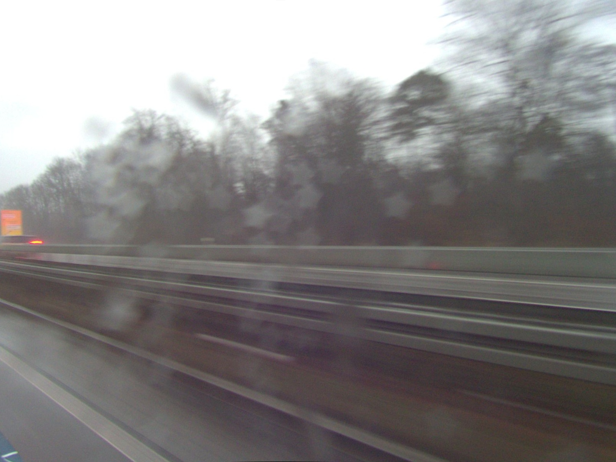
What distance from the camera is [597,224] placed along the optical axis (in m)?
2.77

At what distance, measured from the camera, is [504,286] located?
3.29 metres

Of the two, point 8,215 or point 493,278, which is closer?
point 493,278

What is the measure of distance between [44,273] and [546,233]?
9.97 m

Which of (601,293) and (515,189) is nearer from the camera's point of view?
(601,293)

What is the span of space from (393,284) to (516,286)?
1.00 meters

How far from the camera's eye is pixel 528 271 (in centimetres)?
294

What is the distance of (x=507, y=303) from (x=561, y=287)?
24.9 inches

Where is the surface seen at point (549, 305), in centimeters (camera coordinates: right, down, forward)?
(206, 62, 342)

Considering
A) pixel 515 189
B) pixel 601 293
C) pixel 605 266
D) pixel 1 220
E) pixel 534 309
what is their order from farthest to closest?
pixel 1 220, pixel 515 189, pixel 534 309, pixel 601 293, pixel 605 266

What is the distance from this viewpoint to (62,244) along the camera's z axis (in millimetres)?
9182

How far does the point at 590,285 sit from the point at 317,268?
7.41 ft

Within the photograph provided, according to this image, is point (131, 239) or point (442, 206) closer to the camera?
point (442, 206)

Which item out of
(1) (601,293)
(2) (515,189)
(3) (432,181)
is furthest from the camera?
(3) (432,181)

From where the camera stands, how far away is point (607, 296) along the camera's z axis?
2.92 meters

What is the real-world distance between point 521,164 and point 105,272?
3011 cm

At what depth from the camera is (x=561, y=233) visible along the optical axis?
288 cm

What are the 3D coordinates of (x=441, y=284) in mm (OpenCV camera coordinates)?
(1162, 454, 3457)

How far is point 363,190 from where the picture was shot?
38151mm

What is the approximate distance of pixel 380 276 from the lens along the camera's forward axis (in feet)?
12.0

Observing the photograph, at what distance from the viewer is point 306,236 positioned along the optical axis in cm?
418

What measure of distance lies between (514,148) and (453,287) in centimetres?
3060

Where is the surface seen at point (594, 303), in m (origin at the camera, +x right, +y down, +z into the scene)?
(2.24, 0.56, 3.18)
